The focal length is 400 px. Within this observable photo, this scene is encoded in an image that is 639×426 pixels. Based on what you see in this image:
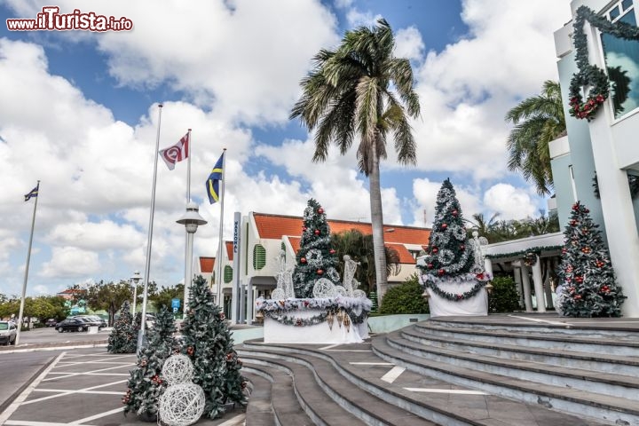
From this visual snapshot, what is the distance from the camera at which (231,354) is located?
6.73m

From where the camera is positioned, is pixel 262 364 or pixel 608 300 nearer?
pixel 608 300

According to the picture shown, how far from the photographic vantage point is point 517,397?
4297 mm

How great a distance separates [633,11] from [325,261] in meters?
10.8

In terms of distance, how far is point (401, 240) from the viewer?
3362 cm

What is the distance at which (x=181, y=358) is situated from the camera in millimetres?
6121

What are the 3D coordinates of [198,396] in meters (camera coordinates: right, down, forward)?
(-1.77, 2.68, 5.86)

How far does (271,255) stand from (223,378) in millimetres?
21662

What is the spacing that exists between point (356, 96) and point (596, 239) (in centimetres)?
1105

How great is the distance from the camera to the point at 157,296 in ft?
182

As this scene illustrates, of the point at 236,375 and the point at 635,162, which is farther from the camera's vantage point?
the point at 635,162

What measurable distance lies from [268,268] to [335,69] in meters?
15.8

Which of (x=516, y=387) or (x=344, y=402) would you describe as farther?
(x=344, y=402)

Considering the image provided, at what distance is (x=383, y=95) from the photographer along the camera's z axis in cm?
1716

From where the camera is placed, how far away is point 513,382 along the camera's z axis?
14.7 ft

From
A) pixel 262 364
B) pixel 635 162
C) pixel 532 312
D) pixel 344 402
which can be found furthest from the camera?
pixel 532 312

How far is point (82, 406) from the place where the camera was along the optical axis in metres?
7.40

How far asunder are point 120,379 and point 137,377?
4910mm

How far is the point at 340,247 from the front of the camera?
21.9 m

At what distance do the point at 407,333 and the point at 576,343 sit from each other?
4503 mm

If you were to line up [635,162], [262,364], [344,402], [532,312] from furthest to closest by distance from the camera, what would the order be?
1. [532,312]
2. [262,364]
3. [635,162]
4. [344,402]

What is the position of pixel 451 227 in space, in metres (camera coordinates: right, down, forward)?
(4.24, 0.47, 12.89)

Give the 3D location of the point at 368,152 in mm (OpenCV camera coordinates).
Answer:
(2024, -2497, 16453)
